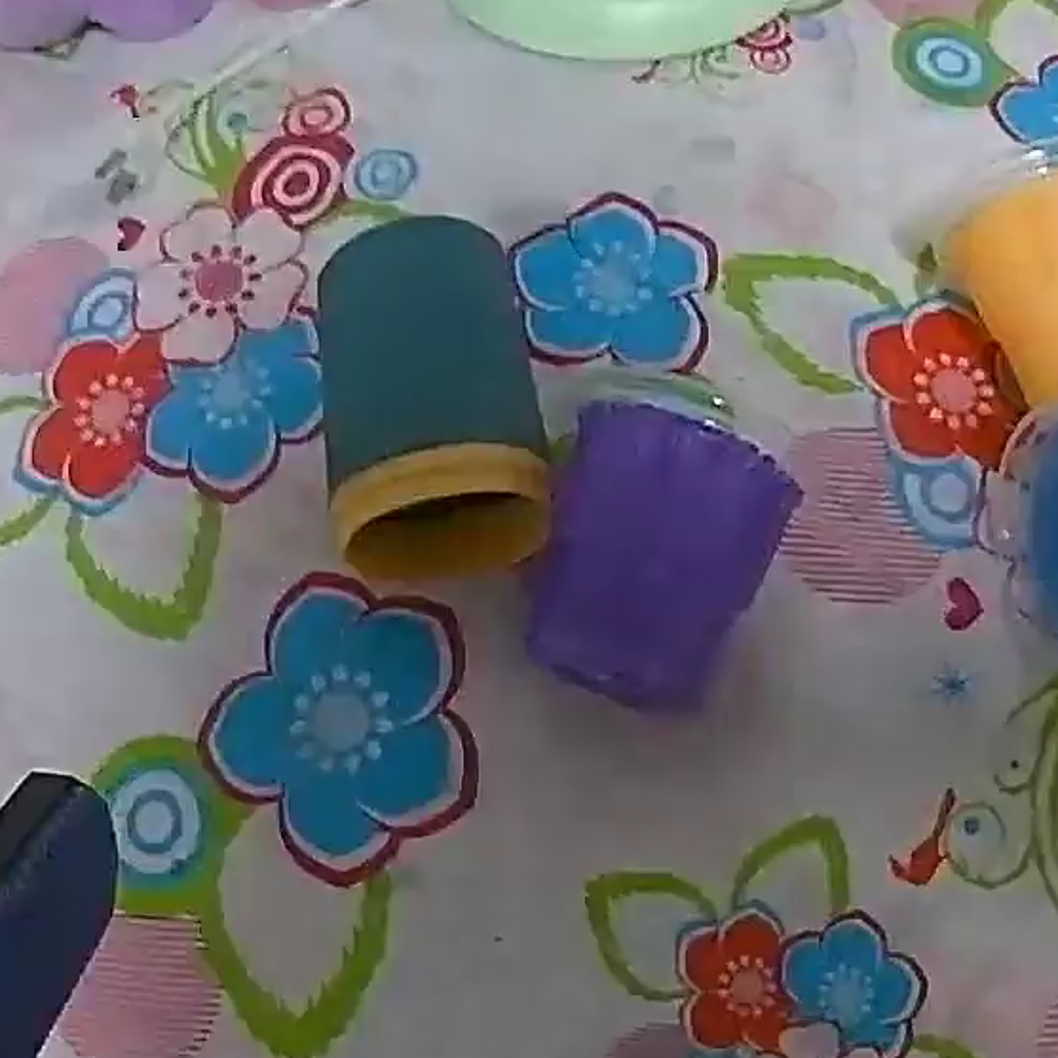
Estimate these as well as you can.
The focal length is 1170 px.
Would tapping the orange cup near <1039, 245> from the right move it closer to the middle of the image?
Yes.

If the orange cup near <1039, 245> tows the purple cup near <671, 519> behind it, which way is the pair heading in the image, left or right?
Right.

